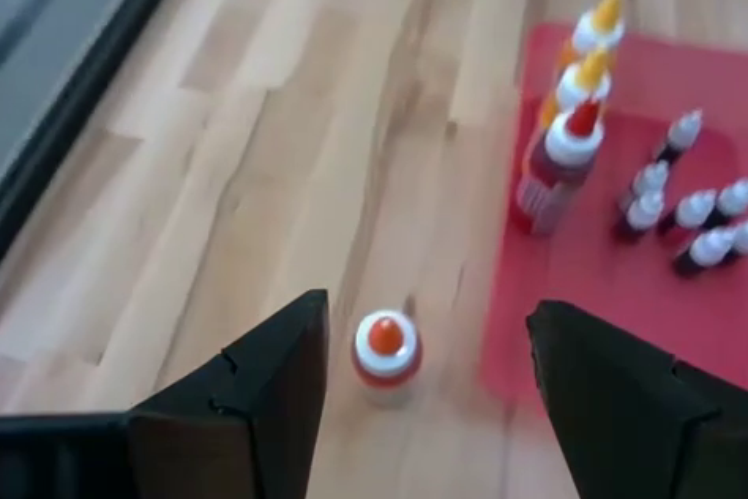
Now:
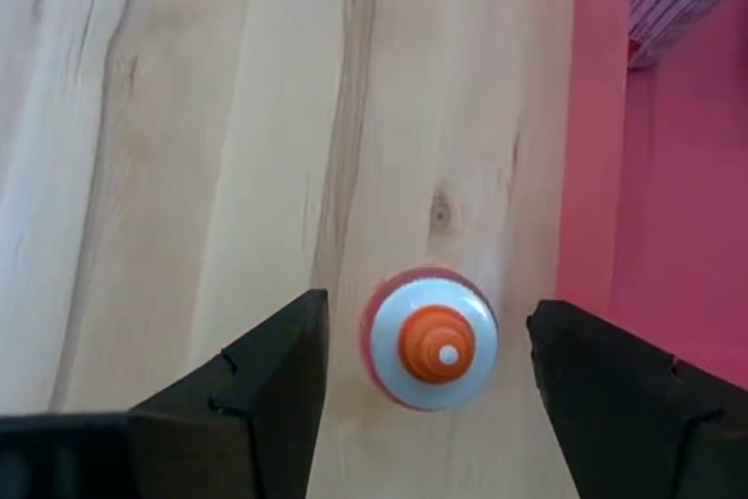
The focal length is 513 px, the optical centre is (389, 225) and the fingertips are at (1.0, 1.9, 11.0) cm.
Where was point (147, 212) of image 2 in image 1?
[227, 291]
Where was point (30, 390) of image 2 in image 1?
[137, 392]
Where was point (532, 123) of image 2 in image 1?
[472, 263]
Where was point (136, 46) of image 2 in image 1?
[240, 193]
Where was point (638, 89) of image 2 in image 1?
[539, 247]
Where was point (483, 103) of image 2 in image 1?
[443, 246]
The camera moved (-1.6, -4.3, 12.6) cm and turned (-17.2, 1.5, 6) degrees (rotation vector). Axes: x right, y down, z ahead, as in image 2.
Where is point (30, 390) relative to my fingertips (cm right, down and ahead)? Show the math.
In image 1: (137, 392)
Lens distortion: small
Corrected for the turn = (137, 392) rotated by (17.2, -1.5, -6) degrees = (145, 258)
Disparity in y = 258 − 390 = -132 px
Pixels from centre = 258 − 225 = 33 px
Depth = (focal length × move down − pixels from centre × move ahead) / disparity = (513 × (-4.3) − 33 × 12.6) / (-132) = (-2205.9 − 415.8) / (-132) = -2621.7 / (-132) = 19.9 cm
Right of the camera ≈ -14.1 cm
Down from the camera ≈ 6.5 cm
Offset = (right, down, depth) − fingertips = (-14.1, 6.5, 19.9) − (1.0, 1.9, 11.0) = (-15.1, 4.6, 8.9) cm
Would the fingertips close on that exact spot? no
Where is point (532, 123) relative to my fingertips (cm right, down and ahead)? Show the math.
In image 1: (472, 263)
Lens distortion: small
Corrected for the turn = (472, 263) rotated by (17.2, -1.5, -6) degrees = (456, 99)
Disparity in x = 456 − 532 = -76 px
Pixels from centre = 456 − 389 = 67 px
Depth = (focal length × move right − pixels from centre × move ahead) / disparity = (513 × (-1.6) − 67 × 12.6) / (-76) = (-820.8 − 844.2) / (-76) = -1665 / (-76) = 21.9 cm
Right of the camera = (x − centre x) × depth / focal length = (532 − 389) × 21.9 / 513 = 6.1 cm
Down from the camera = (y − centre y) × depth / focal length = (123 − 225) × 21.9 / 513 = -4.4 cm
Offset = (right, down, depth) − fingertips = (6.1, -4.4, 21.9) − (1.0, 1.9, 11.0) = (5.1, -6.3, 10.9) cm
Would the fingertips close on that exact spot? no
